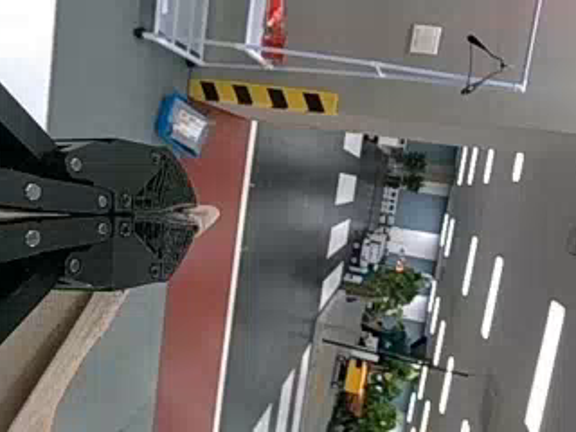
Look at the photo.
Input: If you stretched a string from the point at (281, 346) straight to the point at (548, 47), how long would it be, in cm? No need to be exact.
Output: Approximately 410cm.
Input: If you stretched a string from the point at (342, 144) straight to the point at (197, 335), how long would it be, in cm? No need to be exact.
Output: Approximately 429cm.
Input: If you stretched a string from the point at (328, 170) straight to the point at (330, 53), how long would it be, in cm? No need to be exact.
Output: Approximately 383cm.
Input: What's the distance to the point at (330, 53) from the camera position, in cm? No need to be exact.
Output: 183cm.
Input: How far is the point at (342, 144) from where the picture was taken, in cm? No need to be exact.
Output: It's roughly 627cm from the lens.
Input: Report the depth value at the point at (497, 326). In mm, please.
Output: Estimated at 5205mm.
